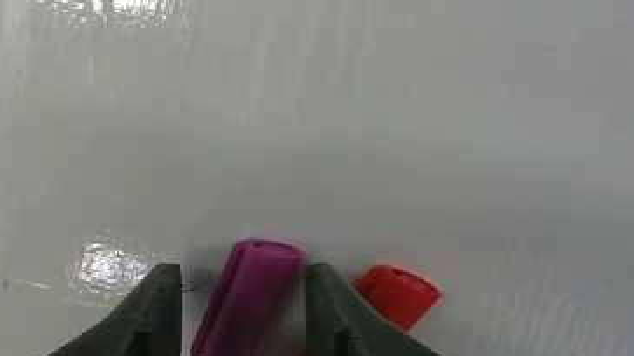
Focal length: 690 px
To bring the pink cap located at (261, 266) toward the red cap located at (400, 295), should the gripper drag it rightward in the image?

yes

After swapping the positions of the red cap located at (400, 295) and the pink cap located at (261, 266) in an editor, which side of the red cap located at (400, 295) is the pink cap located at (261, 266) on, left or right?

right

